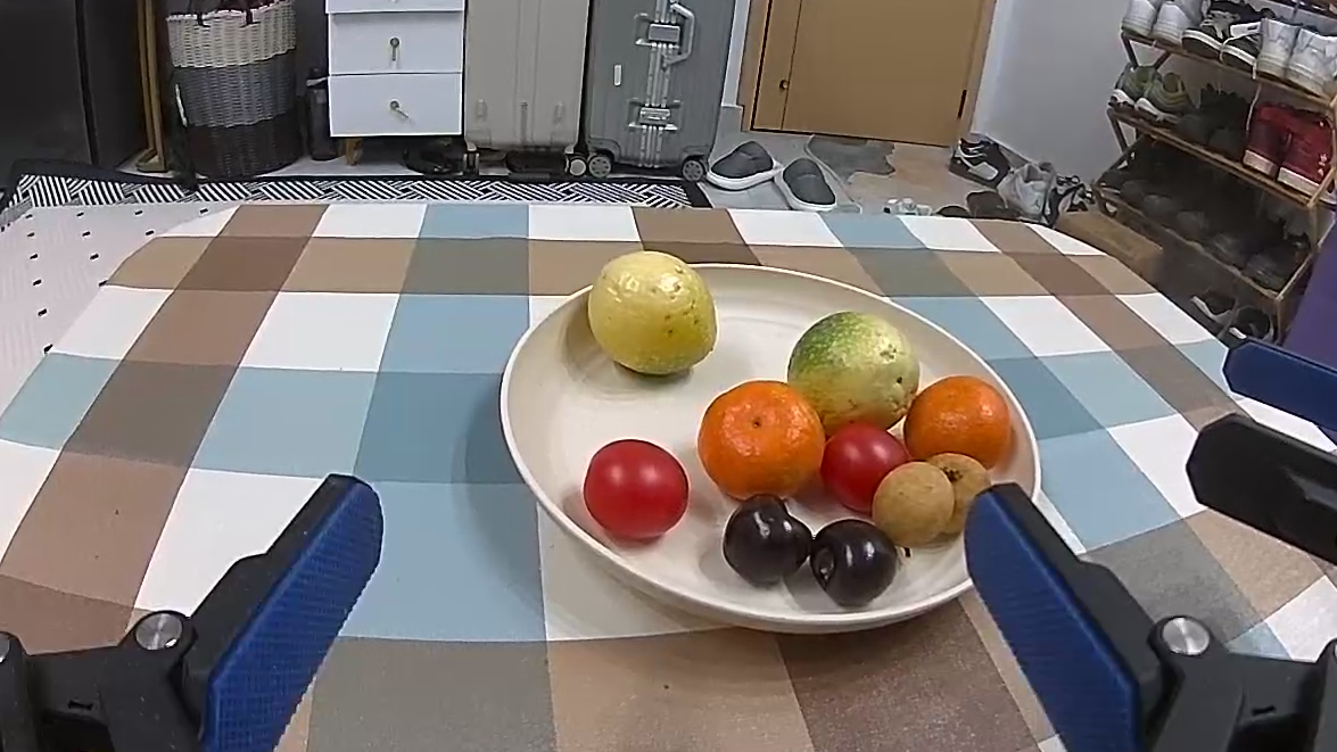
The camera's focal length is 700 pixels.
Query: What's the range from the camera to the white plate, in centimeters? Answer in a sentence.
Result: In camera coordinates, the white plate has a depth of 26.9 centimeters.
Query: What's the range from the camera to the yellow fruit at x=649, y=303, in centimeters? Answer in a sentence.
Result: In camera coordinates, the yellow fruit at x=649, y=303 has a depth of 26.4 centimeters.
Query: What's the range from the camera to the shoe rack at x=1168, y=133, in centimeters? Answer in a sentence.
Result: In camera coordinates, the shoe rack at x=1168, y=133 has a depth of 131.4 centimeters.
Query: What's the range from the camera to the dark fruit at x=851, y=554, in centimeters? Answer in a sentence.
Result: In camera coordinates, the dark fruit at x=851, y=554 has a depth of 18.6 centimeters.
